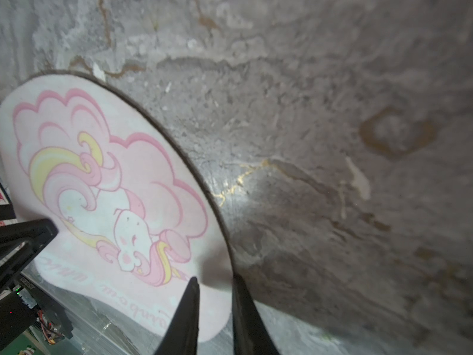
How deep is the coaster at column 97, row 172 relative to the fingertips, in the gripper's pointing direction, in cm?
3.9 cm

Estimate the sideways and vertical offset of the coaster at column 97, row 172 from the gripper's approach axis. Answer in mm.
Left by 70 mm, then up by 38 mm

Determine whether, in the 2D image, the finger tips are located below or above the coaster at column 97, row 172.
Below

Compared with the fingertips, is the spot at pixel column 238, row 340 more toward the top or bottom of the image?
Bottom

